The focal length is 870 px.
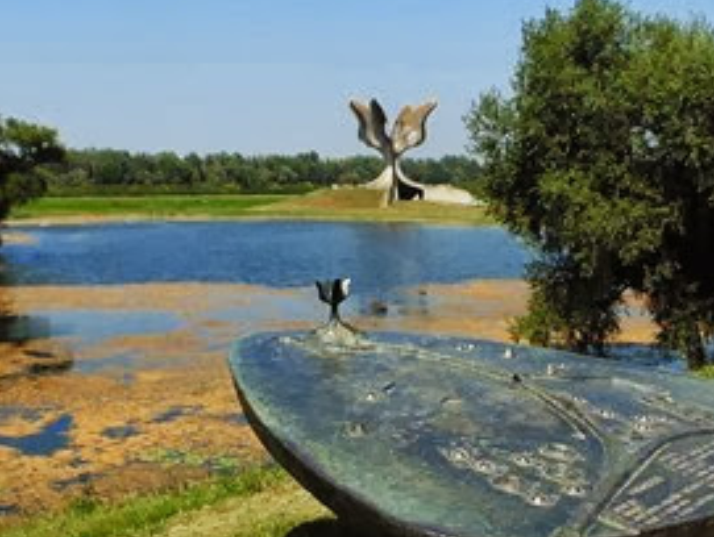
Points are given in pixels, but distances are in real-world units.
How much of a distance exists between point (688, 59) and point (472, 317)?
778 inches

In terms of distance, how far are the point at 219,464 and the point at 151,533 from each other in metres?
7.59

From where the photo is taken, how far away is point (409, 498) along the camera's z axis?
5133 millimetres

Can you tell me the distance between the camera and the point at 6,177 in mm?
67265

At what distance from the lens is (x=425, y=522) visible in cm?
480

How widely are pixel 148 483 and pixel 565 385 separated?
1089 centimetres

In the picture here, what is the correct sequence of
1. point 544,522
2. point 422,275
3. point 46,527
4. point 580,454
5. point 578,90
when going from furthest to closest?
point 422,275, point 578,90, point 46,527, point 580,454, point 544,522

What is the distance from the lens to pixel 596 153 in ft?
69.9

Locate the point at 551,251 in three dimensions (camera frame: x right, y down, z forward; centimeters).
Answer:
(519, -44, 2295)

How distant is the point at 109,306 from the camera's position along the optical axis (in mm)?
42630

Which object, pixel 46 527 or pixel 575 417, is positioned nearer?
pixel 575 417

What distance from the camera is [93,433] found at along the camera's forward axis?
20109mm

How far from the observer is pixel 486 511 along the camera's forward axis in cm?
497

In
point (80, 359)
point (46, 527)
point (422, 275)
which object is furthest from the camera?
point (422, 275)

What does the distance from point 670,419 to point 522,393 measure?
115 centimetres

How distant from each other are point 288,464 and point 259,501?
15.4 ft

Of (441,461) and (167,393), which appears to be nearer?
(441,461)

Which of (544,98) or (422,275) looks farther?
(422,275)

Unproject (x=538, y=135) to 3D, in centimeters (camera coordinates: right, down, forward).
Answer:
(466, -338, 2211)

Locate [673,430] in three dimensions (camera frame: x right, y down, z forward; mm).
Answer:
(2281, 1169, 6205)

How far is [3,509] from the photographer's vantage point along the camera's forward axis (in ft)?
49.4

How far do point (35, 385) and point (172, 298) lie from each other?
20138 mm

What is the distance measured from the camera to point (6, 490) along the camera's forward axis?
16.0 metres
